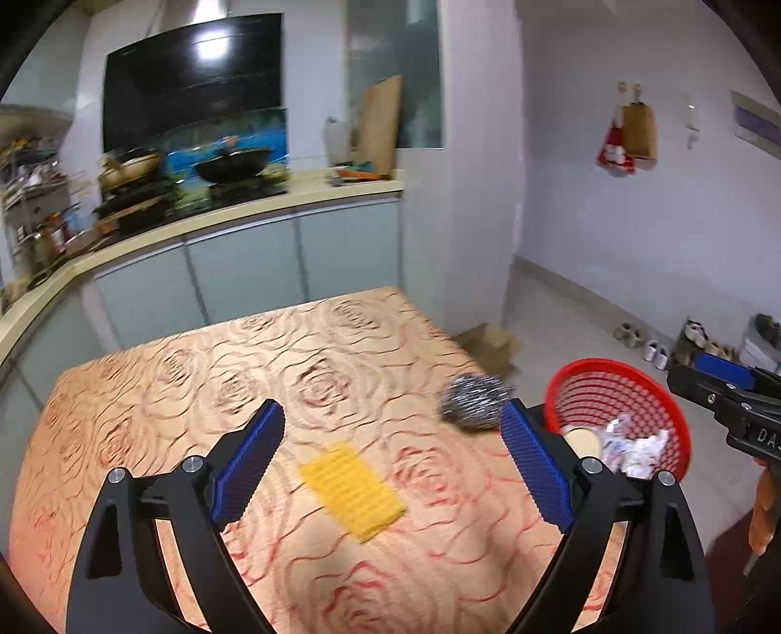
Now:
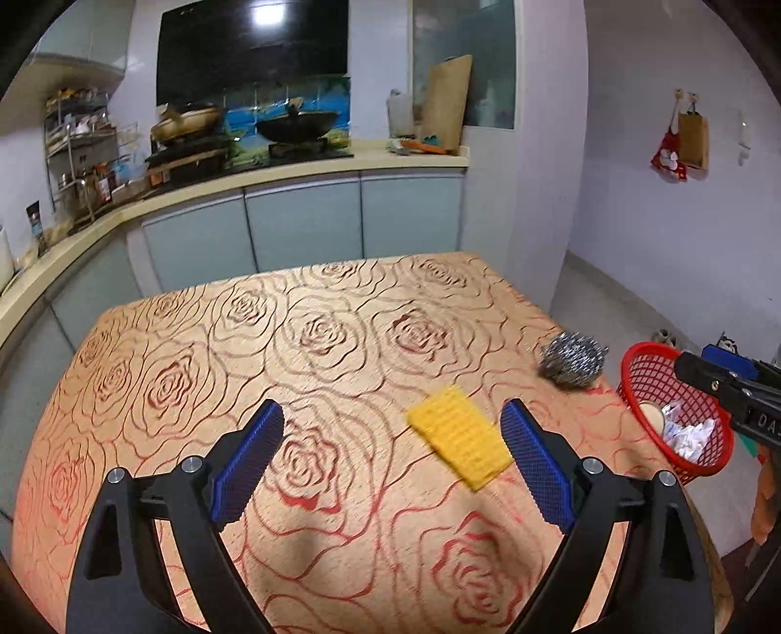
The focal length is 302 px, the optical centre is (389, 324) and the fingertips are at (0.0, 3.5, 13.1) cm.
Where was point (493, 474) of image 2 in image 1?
[381, 527]
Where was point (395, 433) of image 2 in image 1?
[292, 488]
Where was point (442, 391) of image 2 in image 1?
[335, 446]
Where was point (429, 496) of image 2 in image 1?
[320, 546]
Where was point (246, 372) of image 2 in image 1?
[173, 433]
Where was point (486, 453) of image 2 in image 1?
[372, 507]
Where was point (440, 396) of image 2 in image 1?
[332, 451]
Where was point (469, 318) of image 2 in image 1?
[375, 364]
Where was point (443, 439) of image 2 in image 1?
[331, 494]
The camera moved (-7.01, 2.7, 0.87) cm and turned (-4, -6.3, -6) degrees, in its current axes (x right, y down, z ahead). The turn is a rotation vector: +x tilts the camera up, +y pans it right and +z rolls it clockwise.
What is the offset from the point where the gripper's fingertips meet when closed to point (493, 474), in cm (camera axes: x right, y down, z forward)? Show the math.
Match in image 1: (381, 527)
Lens distortion: too large to triangulate
Depth ≈ 17.3 cm
Right of the camera ≈ 6.9 cm
Down from the camera ≈ 10.0 cm
From the fingertips = (right, down, depth) - fingertips = (6.9, 10.0, 17.3) - (0.0, 3.5, 13.1) = (6.9, 6.5, 4.2) cm
Between the fingers? no
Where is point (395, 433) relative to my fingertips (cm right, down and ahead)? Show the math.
Match in image 1: (292, 488)
Lens distortion: too large to triangulate
Depth ≈ 21.0 cm
Right of the camera ≈ 0.4 cm
Down from the camera ≈ 8.0 cm
From the fingertips = (right, down, depth) - fingertips = (0.4, 8.0, 21.0) - (0.0, 3.5, 13.1) = (0.4, 4.5, 7.9) cm
Between the fingers? no
